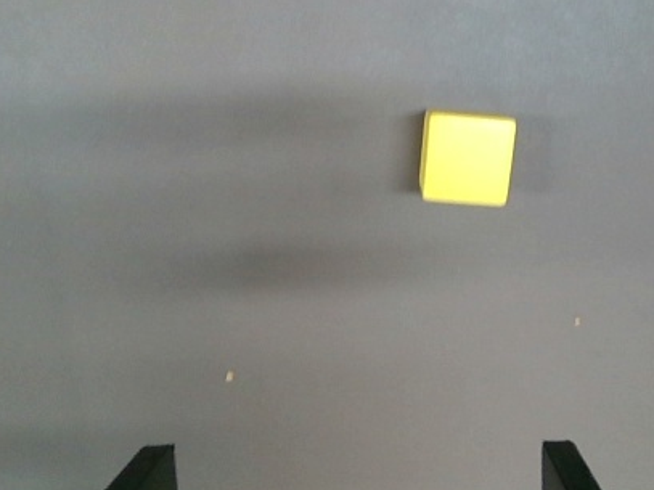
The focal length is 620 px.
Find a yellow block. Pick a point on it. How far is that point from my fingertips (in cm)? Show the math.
Where the fingertips would meet: pixel (359, 453), depth ≈ 16.4 cm
Yellow block: pixel (466, 145), depth ≈ 35.5 cm
Forward = object depth − fingertip depth = 35.5 − 16.4 = 19.1 cm
Right of the fingertips ≈ 4.8 cm
Down from the fingertips ≈ -10.7 cm
Straight-line distance = √(forward² + right² + down²) = √(19.1² + 4.8² + (-10.7)²) = 22.4 cm
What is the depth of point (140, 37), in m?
0.38
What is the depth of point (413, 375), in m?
0.44
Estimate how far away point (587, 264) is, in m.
0.42
